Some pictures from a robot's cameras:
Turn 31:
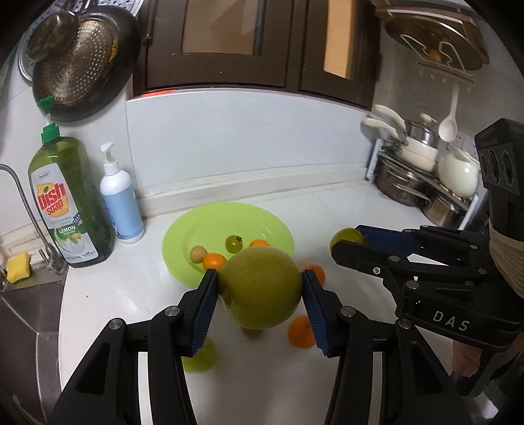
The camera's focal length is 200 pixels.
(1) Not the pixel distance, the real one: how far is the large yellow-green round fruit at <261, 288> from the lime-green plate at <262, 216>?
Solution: 30.5 cm.
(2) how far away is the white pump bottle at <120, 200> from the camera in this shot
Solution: 26.6 cm.
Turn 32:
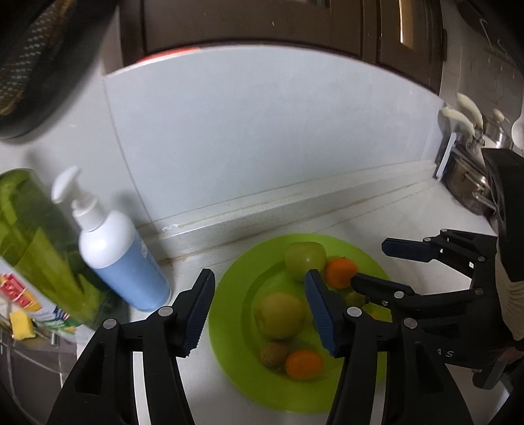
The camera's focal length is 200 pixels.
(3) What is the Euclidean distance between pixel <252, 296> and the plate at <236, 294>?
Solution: 1.9 cm.
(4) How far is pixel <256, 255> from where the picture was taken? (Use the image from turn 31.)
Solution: 10.7 cm.
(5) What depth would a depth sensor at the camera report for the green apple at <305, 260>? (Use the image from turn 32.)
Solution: 20.9 cm.
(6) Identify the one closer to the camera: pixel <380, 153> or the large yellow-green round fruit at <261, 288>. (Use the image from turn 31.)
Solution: The large yellow-green round fruit at <261, 288>.
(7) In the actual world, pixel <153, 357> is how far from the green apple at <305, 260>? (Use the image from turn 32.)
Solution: 18.1 cm.
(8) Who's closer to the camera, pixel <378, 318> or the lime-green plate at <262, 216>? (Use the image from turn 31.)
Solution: Pixel <378, 318>.
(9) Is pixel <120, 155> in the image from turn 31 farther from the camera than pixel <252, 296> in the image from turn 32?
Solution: Yes.
